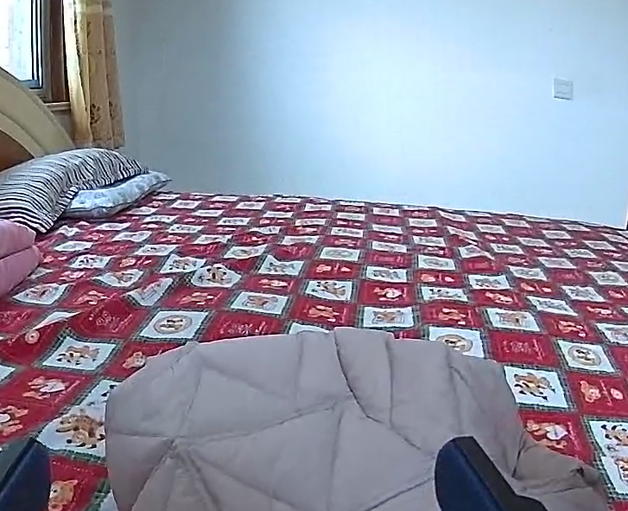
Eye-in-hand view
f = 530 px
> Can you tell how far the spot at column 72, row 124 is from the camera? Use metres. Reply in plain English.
The distance from the camera to the spot at column 72, row 124 comes out to 1.85 m.
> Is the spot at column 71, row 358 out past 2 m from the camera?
No
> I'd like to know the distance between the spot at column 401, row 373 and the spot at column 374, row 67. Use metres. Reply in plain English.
From the spot at column 401, row 373 to the spot at column 374, row 67 it is 2.22 m.
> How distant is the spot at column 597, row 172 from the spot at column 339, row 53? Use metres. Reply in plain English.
A straight line from the spot at column 339, row 53 to the spot at column 597, row 172 would be 1.36 m long.
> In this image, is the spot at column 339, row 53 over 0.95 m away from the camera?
Yes
